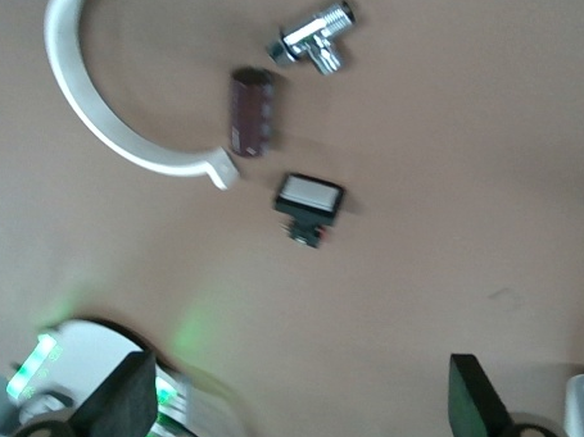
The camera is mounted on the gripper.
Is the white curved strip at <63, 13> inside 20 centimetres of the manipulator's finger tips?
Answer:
Nope
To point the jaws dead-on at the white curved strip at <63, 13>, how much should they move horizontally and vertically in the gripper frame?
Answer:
18.3 centimetres to the left; 17.3 centimetres up
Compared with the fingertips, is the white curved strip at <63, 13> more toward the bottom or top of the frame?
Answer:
Top
